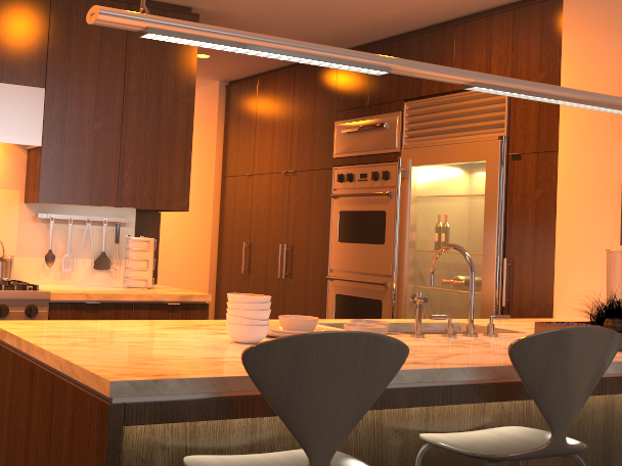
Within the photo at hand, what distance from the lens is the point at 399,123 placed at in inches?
224

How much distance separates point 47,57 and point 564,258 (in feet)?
9.53

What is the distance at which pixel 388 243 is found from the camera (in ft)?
18.8

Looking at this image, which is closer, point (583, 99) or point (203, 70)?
point (583, 99)

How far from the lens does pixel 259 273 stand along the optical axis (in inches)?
284

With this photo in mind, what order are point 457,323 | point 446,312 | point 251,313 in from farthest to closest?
point 446,312 → point 457,323 → point 251,313

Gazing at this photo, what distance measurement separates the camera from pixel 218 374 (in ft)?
7.11

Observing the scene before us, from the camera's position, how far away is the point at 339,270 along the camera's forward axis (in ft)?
20.5

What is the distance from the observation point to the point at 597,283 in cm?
429

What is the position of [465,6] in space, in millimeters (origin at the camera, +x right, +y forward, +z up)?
(870, 5063, 1273)

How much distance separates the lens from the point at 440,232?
17.5ft

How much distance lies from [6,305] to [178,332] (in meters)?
1.76

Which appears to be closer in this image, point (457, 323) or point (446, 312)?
point (457, 323)

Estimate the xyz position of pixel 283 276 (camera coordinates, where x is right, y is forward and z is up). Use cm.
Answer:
(-20, 680, -32)

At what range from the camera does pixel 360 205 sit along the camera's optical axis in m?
6.02

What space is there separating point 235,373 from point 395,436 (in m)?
0.79

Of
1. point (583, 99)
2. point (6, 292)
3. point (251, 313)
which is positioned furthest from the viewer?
point (6, 292)

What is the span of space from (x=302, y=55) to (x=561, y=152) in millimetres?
2057

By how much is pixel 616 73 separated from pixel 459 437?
222 centimetres

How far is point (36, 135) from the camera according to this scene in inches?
190

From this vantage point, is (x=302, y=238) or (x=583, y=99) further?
(x=302, y=238)

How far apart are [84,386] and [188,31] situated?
3.62 ft

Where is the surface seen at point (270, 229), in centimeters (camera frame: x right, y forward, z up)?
(-32, 708, 3)
